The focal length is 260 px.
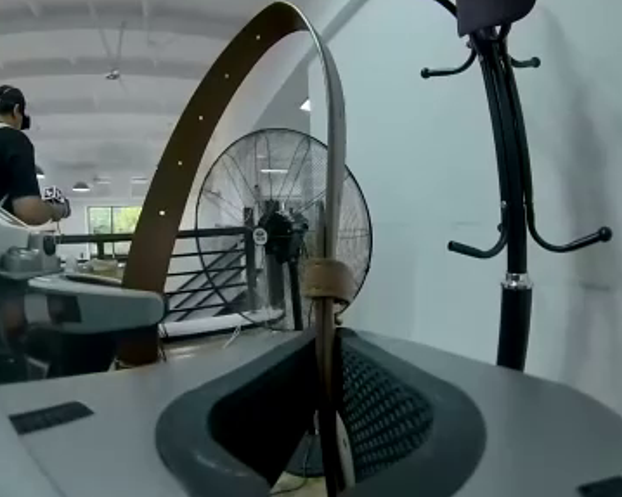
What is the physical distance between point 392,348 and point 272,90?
7.908ft

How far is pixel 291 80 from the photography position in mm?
1744

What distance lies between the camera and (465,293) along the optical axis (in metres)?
0.738

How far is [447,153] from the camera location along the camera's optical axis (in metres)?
0.723

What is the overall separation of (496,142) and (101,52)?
15.630ft

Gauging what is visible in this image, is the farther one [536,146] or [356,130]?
[356,130]

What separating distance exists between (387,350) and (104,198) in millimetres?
6135

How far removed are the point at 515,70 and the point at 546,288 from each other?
1.880ft

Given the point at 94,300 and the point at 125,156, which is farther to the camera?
the point at 125,156

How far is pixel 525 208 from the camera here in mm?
325

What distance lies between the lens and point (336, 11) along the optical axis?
104.6 centimetres

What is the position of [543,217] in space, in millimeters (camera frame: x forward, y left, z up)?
(500, -562, 53)

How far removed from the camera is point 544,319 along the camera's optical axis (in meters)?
0.524

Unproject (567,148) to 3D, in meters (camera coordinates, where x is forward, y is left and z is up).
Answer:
(0.413, -0.589, 0.204)

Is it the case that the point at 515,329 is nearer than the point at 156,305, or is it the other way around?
the point at 156,305

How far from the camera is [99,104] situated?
11.828 feet

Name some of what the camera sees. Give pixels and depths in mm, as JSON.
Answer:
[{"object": "rack", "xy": [511, 191], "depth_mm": 326}, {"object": "strap", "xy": [328, 277], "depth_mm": 108}]

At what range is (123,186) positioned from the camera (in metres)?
4.533
